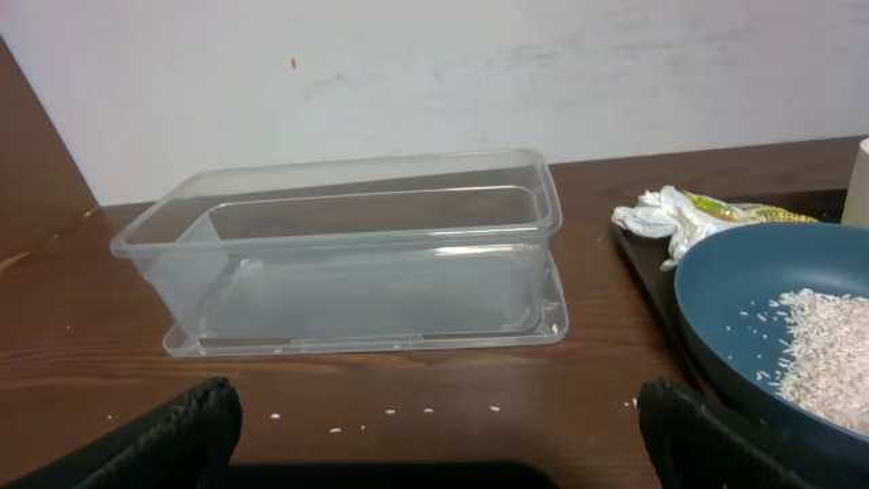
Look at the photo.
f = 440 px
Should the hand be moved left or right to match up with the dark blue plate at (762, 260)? Right.
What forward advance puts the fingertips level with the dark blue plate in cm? Roughly 22.6 cm.
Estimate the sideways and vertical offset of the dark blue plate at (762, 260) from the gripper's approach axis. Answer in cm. 24.9 cm right and 8.5 cm down.
